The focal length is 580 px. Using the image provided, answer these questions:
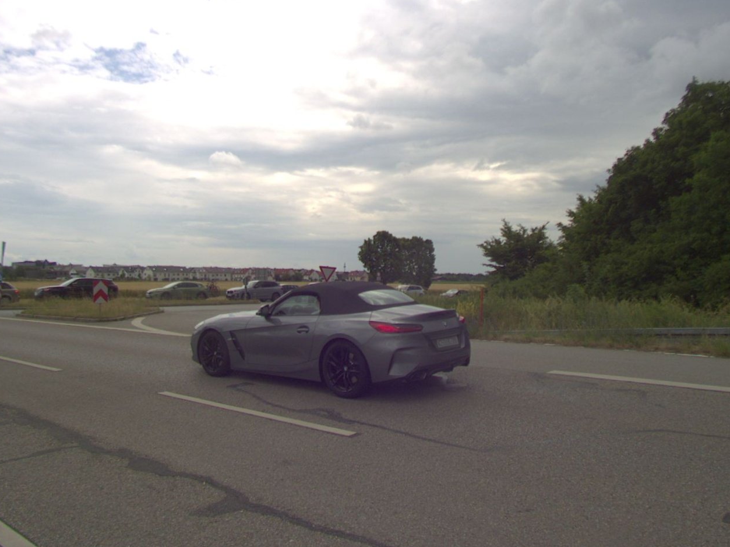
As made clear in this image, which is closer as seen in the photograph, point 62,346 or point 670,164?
point 62,346

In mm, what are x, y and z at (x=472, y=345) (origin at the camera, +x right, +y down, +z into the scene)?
(1053, 688, 5801)

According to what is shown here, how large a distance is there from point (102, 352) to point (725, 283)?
17.8m

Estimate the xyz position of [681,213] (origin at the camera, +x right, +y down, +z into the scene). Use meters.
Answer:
(11.40, -2.09, 21.45)

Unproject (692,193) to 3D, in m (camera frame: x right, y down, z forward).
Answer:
(13.52, -3.24, 24.65)

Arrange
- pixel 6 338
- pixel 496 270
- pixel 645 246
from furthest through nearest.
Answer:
pixel 496 270 → pixel 645 246 → pixel 6 338

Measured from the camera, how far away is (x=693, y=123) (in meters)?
22.9

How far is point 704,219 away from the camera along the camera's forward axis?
65.8 ft

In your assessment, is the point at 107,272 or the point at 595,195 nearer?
the point at 107,272

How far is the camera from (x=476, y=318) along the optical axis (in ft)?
19.1

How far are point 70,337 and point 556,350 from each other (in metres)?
12.6

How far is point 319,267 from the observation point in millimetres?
27026

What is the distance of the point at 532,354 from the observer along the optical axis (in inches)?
238

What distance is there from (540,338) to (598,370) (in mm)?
2704

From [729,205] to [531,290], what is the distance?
622 inches

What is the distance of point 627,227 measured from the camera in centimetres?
2574

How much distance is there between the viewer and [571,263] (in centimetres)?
2635

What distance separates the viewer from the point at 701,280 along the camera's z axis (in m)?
18.8

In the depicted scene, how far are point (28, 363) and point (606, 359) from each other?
390 inches

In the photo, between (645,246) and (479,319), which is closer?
(479,319)

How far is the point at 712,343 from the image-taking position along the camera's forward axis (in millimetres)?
10440

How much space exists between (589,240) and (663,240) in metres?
5.22

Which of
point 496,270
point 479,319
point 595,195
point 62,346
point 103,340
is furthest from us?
point 496,270
